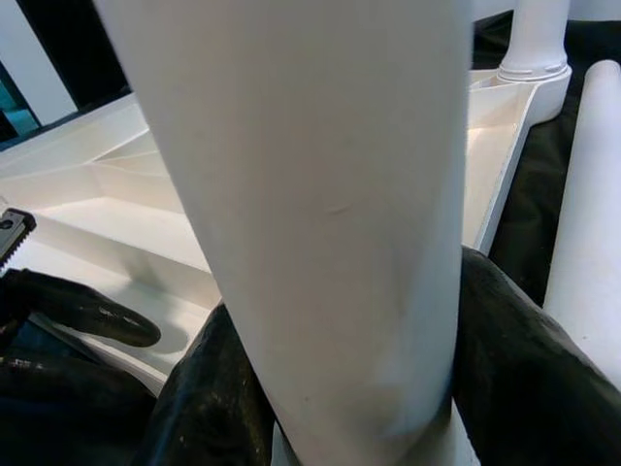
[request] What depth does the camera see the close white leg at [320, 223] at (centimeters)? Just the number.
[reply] 5.0
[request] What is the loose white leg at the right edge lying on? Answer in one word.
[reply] Cloth
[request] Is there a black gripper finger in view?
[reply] Yes, black gripper fingers are in view.
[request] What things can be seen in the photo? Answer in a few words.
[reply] White legs, a white ribbed panel, black gripper fingers, dark cloth
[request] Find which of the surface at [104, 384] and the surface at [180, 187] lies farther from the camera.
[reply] surface at [104, 384]
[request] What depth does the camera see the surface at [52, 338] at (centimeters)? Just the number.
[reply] 21.8
